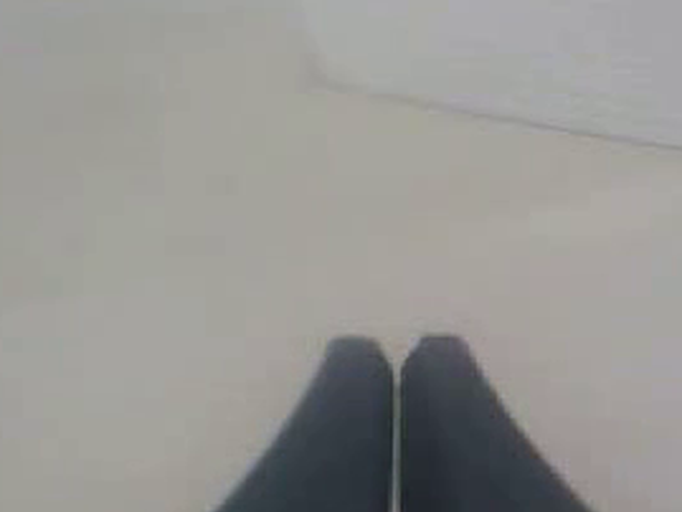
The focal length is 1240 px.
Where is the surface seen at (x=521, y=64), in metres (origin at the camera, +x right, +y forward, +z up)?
(0.069, 0.473, 0.073)

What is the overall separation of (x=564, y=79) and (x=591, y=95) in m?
0.01

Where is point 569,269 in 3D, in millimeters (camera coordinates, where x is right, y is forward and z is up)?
(78, 424, -5)

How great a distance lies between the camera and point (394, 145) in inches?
20.01

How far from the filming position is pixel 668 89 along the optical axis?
450mm

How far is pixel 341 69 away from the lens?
530 millimetres

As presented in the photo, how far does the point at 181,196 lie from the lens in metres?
0.51

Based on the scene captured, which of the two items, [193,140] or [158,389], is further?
[193,140]

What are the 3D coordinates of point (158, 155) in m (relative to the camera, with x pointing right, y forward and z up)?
(-0.078, 0.536, 0.043)

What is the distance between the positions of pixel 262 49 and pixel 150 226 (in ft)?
0.47

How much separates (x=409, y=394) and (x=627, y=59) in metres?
0.36

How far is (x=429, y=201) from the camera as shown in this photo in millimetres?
472

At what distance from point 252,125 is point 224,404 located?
172 millimetres

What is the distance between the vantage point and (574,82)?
0.47 metres

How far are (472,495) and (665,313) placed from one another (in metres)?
0.33

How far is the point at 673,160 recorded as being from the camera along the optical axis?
0.46 metres

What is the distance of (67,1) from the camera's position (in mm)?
691

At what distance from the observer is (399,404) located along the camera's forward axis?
0.10 m

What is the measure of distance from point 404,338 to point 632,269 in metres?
0.08
